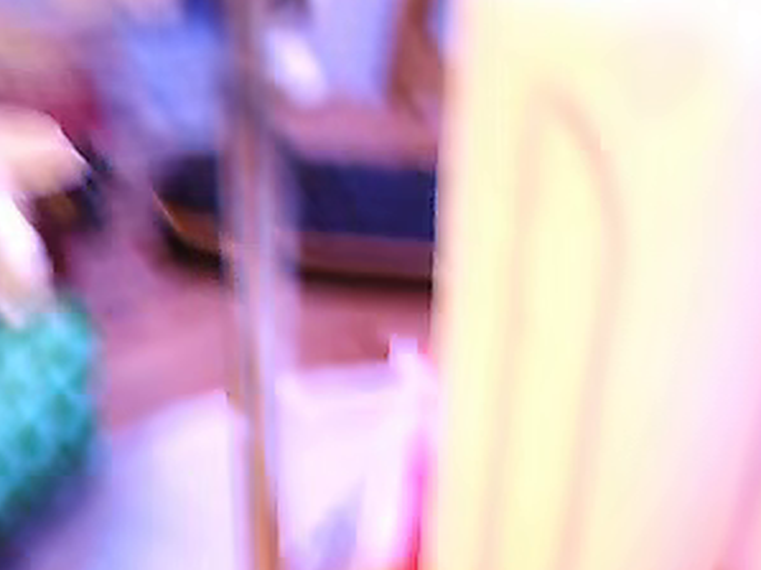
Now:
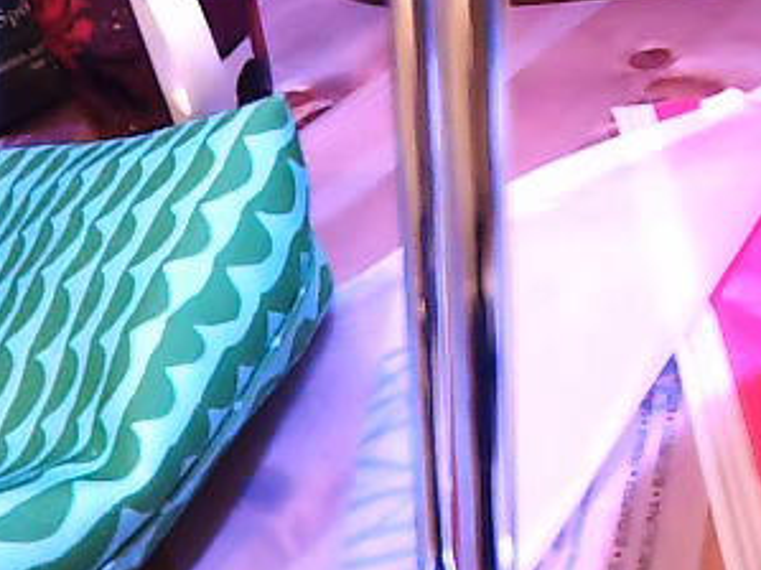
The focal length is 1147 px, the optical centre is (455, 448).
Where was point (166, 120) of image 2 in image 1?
out of view
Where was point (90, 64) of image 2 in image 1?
out of view
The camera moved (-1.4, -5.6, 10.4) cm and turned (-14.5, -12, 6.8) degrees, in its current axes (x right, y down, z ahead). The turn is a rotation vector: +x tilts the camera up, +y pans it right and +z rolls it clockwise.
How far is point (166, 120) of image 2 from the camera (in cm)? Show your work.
Match in image 1: out of view, so can't triangulate
Depth ~ 38.6 cm
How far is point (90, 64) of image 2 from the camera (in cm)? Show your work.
Match in image 1: out of view, so can't triangulate
Depth ~ 37.9 cm
